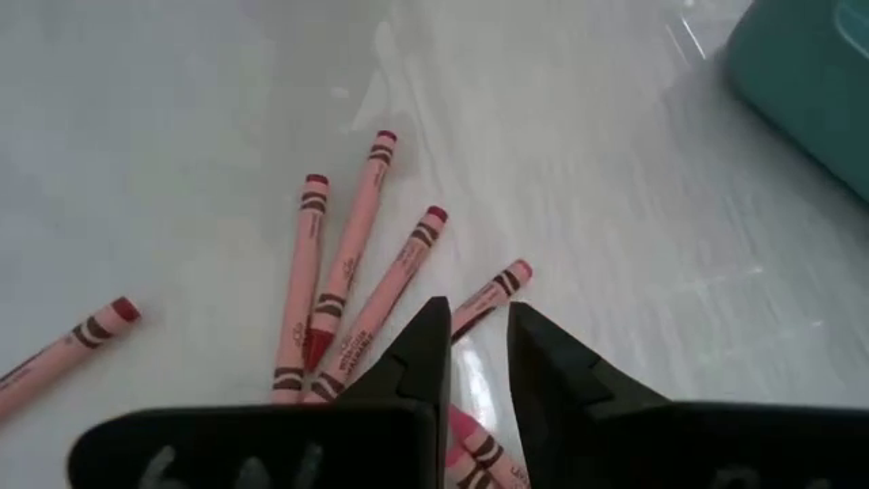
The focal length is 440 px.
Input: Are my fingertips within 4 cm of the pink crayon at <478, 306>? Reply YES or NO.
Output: NO
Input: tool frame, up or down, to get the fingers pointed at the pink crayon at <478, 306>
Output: down
